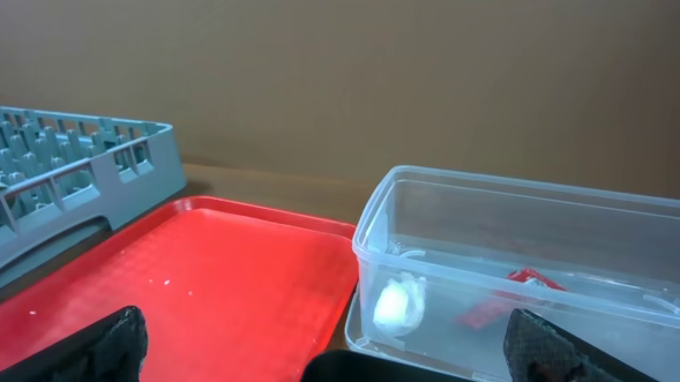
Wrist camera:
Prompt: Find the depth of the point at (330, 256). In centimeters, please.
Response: It's roughly 43.7 cm from the lens.

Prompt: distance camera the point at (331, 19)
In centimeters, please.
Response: About 54.3 cm from the camera.

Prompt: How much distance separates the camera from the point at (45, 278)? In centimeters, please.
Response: The point at (45, 278) sits about 36.7 cm away.

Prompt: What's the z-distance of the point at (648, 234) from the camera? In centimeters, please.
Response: 36.5 cm, roughly.

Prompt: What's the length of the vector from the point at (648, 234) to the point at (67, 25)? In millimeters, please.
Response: Straight line: 910 mm.

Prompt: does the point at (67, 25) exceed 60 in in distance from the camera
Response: No.

